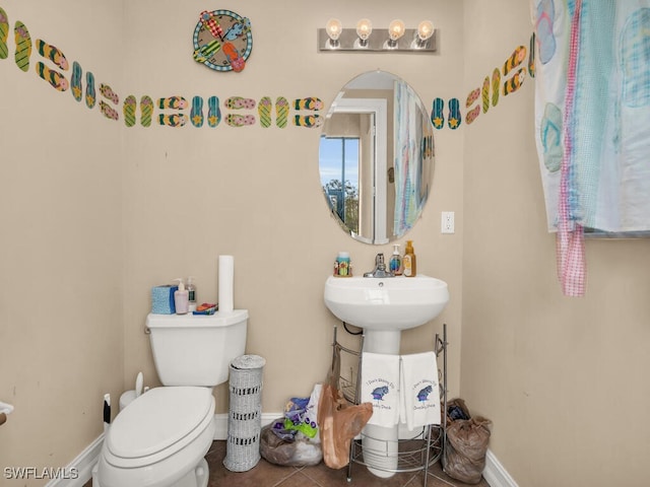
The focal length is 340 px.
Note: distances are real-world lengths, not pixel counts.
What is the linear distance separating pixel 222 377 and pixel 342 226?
3.11ft

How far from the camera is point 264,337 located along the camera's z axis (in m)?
1.80

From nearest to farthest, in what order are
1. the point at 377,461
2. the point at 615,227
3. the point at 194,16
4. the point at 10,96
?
the point at 615,227 < the point at 10,96 < the point at 377,461 < the point at 194,16

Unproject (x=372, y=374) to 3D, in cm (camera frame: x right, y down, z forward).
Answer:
(20, 55, 142)

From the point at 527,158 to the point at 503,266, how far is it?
17.4 inches

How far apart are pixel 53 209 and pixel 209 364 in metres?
0.90

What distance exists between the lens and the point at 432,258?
1.82 metres

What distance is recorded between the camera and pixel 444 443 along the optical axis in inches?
61.0

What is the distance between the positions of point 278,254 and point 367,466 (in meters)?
1.08

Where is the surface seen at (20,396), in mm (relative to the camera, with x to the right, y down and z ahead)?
(-1039, 522, 1153)

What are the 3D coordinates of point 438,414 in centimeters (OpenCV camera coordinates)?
(48, 72, 142)

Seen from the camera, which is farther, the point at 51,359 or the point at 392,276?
the point at 392,276

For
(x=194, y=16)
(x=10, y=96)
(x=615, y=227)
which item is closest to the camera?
(x=615, y=227)

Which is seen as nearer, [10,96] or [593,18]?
[593,18]

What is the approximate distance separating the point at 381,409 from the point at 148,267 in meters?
1.35

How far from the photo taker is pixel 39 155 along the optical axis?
4.00ft

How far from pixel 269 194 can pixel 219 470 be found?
1338mm

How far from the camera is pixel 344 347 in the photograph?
1.81m

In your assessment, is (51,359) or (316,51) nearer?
(51,359)

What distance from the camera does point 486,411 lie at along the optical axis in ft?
4.98

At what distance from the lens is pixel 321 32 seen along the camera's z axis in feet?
5.82

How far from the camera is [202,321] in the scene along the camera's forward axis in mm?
1558

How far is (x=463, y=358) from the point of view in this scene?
5.83 feet
